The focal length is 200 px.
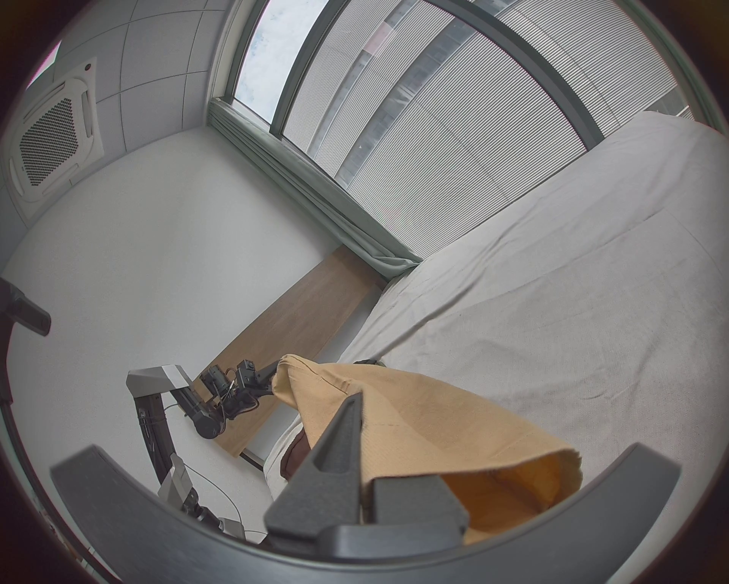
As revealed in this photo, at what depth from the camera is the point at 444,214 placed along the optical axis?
112.7 cm

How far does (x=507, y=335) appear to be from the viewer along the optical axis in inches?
13.45

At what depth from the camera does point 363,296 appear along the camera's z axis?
4.631ft

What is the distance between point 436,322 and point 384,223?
972 millimetres

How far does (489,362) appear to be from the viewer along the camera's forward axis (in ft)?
1.095

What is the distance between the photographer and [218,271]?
101.5cm

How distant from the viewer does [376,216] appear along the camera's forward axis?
53.76 inches

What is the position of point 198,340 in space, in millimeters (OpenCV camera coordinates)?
(-857, 252, 818)

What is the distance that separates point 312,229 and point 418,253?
834 millimetres

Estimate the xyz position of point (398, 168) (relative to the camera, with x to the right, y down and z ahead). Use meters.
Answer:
(0.213, -0.767, 1.098)

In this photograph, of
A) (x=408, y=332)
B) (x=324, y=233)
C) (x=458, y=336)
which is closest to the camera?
(x=458, y=336)

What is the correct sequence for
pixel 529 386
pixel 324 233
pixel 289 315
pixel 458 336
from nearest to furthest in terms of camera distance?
pixel 529 386 < pixel 458 336 < pixel 289 315 < pixel 324 233

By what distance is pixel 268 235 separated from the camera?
127.6 centimetres

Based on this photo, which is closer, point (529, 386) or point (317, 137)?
point (529, 386)

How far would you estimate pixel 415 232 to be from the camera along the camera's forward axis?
1.287 meters

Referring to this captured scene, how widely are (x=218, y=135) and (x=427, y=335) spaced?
252.0cm

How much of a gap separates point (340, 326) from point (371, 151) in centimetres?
114.8

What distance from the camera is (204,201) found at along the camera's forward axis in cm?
111.6

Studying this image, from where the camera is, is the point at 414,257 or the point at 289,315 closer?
the point at 289,315

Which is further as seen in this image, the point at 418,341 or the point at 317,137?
the point at 317,137

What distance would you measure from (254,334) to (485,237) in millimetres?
1230

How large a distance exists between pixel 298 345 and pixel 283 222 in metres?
0.913

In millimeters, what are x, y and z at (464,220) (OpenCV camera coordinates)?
(616, -435, 1081)
